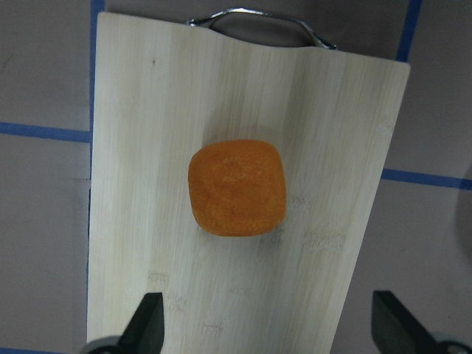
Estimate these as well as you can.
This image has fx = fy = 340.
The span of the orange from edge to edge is 0.060 meters.
